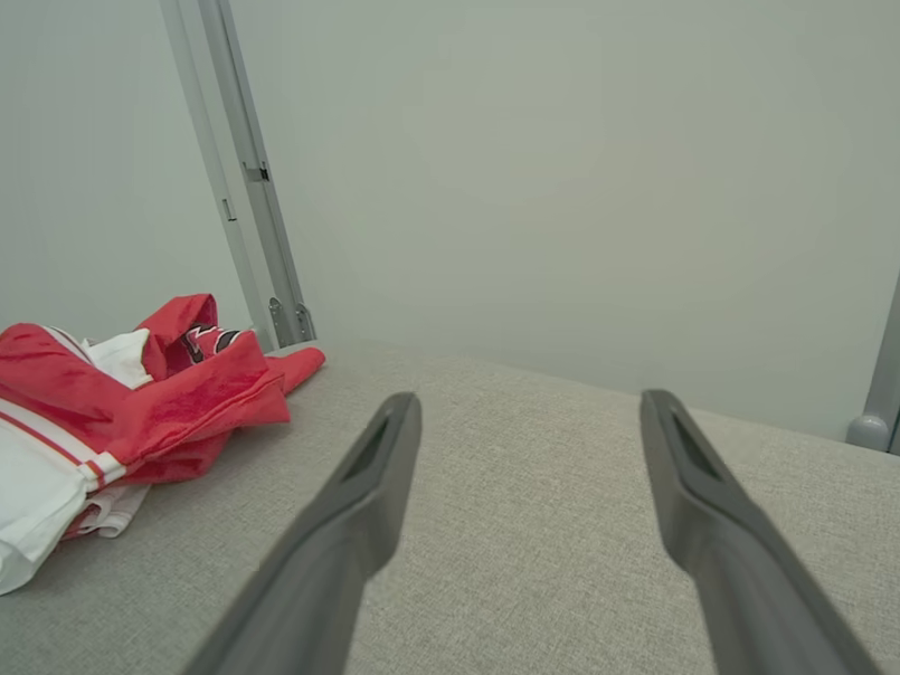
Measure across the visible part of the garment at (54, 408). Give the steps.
Physical size: about 14.5 cm
Edge pixels: (4, 332), (129, 520)
Apparent size = sqrt((129 - 4)^2 + (520 - 332)^2) = 226 px
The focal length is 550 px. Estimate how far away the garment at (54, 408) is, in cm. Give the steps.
Depth = focal length * physical size / apparent size = 550 * 14.5 / 226 = 35.3 cm
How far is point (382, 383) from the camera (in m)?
0.48
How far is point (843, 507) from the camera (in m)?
0.31
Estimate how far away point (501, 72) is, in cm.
67.3
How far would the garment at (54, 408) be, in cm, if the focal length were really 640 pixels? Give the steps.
Depth = focal length * physical size / apparent size = 640 * 14.5 / 226 = 41.1 cm
